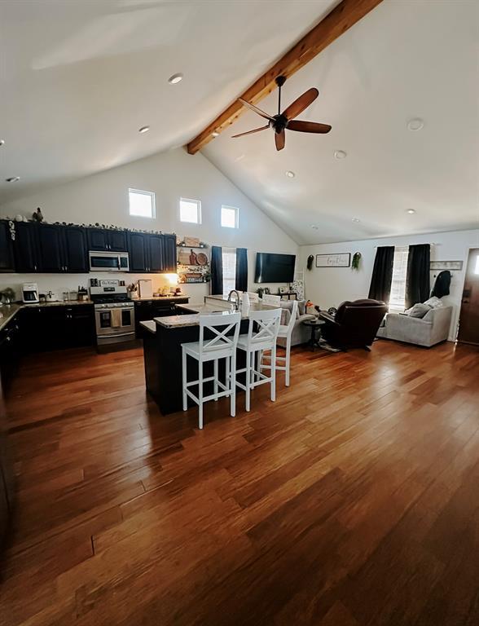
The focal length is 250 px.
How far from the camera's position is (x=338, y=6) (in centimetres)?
265

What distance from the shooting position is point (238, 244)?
24.4 ft

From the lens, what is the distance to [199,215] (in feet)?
21.7

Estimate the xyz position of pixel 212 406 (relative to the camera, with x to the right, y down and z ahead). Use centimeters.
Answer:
(-31, 107, 288)

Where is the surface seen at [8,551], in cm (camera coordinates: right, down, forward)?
(-125, 129, 136)

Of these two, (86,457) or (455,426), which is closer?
(86,457)

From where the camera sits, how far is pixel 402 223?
5977 millimetres

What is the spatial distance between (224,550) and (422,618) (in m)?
0.93

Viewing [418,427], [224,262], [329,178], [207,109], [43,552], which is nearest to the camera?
[43,552]

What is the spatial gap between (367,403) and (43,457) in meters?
3.24

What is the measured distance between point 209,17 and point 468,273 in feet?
21.4

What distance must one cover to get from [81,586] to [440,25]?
5.22 m

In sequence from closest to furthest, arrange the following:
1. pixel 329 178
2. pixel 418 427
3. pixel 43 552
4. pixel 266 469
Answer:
pixel 43 552, pixel 266 469, pixel 418 427, pixel 329 178

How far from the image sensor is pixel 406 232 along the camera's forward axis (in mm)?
6336

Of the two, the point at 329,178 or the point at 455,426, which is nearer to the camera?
the point at 455,426

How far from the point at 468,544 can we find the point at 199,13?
13.1ft

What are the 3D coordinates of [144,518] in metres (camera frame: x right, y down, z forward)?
(-0.59, 1.27, 1.55)

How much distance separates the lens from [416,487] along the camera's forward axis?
1805mm

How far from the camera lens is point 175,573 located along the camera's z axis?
1.27 metres

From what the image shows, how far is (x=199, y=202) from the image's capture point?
6.58 metres

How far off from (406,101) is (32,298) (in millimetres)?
6636

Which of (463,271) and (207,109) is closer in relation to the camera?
(207,109)

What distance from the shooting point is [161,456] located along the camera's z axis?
208 centimetres
